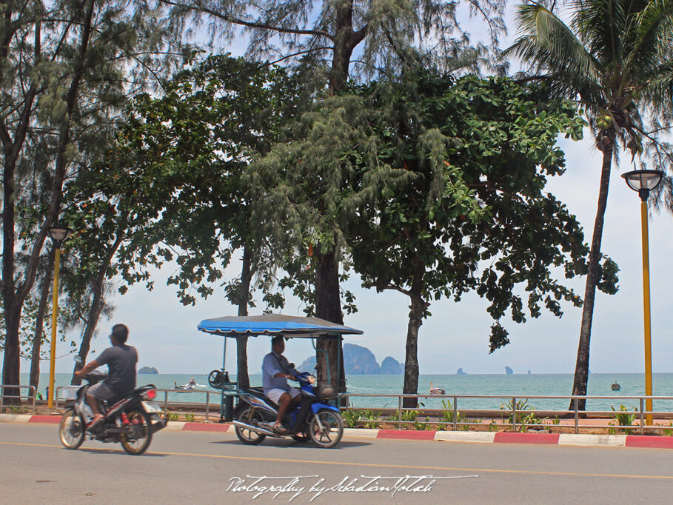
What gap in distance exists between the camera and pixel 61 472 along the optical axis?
8792 mm

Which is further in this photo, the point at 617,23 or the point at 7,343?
the point at 7,343

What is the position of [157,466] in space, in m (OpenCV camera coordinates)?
(-2.26, 2.70, 9.47)

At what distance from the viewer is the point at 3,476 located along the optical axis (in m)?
8.41

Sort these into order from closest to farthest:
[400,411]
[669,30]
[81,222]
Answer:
[400,411]
[669,30]
[81,222]

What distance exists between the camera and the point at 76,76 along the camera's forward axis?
24415 mm

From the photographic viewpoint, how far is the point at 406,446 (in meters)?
13.4

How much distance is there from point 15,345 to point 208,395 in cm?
1026

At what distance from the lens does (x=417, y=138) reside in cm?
1922

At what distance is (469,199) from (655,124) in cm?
783

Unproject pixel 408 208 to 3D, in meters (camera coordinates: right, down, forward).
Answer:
(1.83, -1.12, 19.15)

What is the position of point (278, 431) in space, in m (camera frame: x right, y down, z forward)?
(-0.97, 2.95, 12.39)

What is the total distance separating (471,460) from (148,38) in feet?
60.1

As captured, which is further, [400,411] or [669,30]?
[669,30]

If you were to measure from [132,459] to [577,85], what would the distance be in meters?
15.6

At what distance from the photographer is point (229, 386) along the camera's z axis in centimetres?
1394

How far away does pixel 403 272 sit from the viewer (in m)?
22.2

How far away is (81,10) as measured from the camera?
2510 centimetres

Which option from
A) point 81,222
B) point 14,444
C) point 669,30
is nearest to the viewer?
point 14,444

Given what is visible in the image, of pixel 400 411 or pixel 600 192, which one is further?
pixel 600 192

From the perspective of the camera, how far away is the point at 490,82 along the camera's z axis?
20.0 metres

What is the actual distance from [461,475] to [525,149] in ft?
34.2

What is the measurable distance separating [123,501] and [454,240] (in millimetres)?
16178
